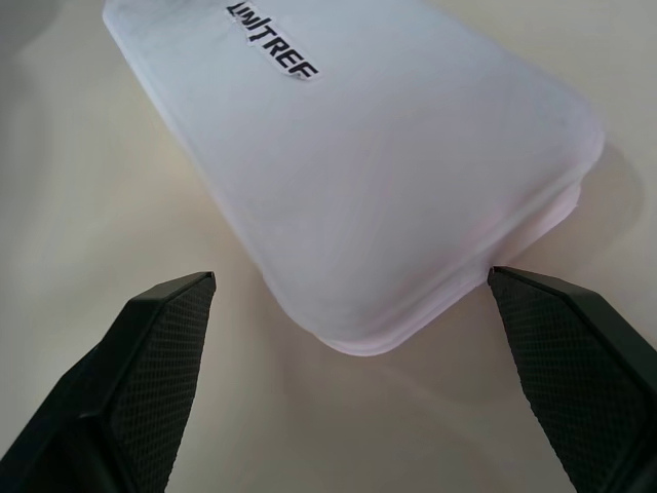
[INFO] the spot at pixel (359, 193) distance from lens (millimeters): 93
[INFO] estimated 3D distance, the spot at pixel (246, 147) to the spot at pixel (359, 193) (millimeters): 36
[INFO] the spot at pixel (175, 335) camera range (millimeters): 76
[INFO] the spot at pixel (175, 335) / the spot at pixel (267, 58) distance (millimeters): 92
[INFO] straight-line distance the spot at pixel (502, 109) to the spot at pixel (183, 114) (millimeters): 89
[INFO] depth reading for the spot at pixel (502, 109) (millimeters): 95
[INFO] lens-to-spot at pixel (183, 114) distance (millimeters): 122
